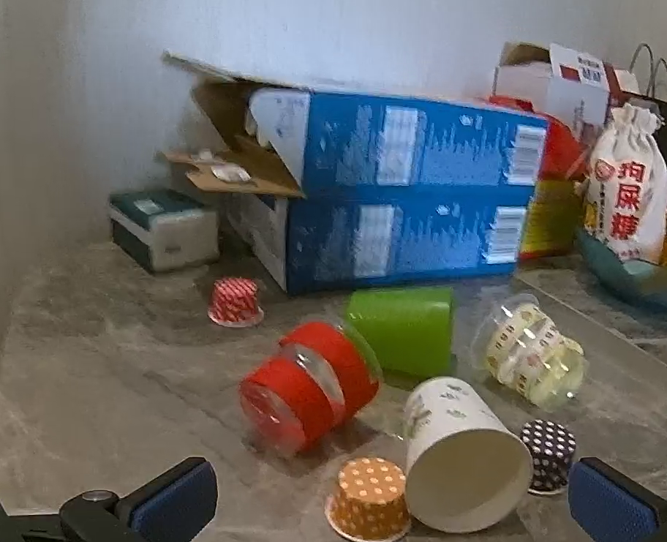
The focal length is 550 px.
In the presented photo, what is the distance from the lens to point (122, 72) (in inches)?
24.62

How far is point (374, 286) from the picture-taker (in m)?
0.594

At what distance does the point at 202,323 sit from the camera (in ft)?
1.603

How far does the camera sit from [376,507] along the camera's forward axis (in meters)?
0.263

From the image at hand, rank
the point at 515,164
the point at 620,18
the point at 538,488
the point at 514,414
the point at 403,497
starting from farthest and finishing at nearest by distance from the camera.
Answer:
the point at 620,18, the point at 515,164, the point at 514,414, the point at 538,488, the point at 403,497

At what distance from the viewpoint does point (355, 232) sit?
0.554m

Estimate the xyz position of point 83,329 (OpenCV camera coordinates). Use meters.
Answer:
(-0.232, 0.048, 0.465)

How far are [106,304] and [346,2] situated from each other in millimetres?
520

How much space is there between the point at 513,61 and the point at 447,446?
0.791m

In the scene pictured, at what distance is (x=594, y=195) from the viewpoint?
1.967ft

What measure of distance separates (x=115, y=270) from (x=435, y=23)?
1.942 ft

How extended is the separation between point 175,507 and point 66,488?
0.230 metres

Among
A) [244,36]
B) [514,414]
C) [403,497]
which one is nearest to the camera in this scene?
[403,497]

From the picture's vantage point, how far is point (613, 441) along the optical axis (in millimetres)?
357

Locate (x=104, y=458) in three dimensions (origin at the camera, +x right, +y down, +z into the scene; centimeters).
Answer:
(-14.9, 11.5, 31.3)

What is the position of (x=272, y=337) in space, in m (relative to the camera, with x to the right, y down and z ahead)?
(-0.054, 0.057, 0.474)

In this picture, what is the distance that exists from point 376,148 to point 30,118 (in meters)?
0.432

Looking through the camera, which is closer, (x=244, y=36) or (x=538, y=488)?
(x=538, y=488)

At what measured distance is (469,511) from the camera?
27.2 centimetres

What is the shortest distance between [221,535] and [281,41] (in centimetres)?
63.0

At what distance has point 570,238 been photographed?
2.442 feet

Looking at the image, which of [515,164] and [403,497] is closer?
[403,497]
